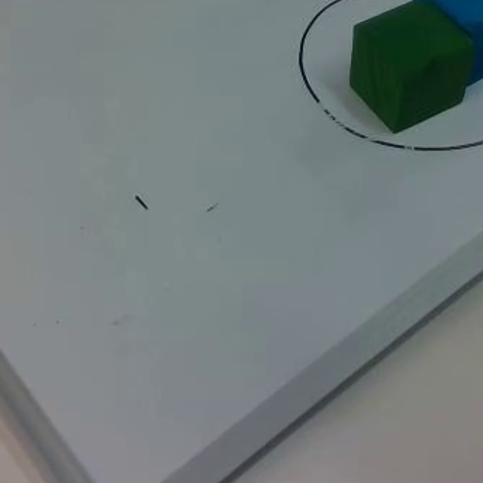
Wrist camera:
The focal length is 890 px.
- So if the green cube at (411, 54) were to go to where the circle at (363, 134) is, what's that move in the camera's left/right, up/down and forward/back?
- left by 2.3cm; down by 4.3cm; forward by 3.1cm
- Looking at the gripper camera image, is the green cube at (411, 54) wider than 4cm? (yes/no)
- yes
